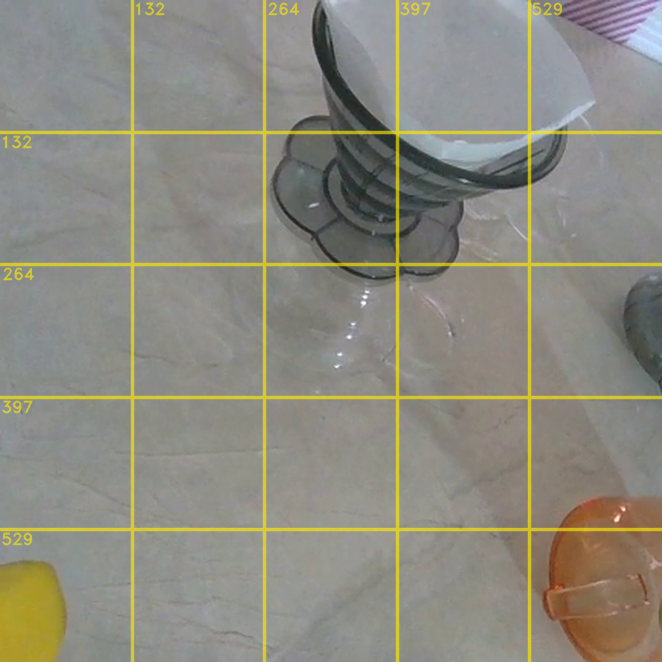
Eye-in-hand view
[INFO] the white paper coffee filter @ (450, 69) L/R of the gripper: Right.
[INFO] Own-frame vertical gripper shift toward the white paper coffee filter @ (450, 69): Up.
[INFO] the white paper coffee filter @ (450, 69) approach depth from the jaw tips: 15.4 centimetres.
